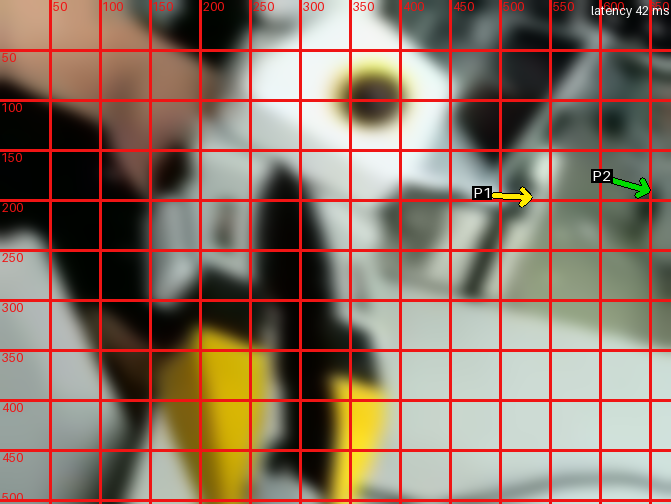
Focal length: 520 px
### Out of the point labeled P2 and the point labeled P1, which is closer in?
the point labeled P1

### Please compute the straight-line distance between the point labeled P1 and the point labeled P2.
approx. 3995 millimetres

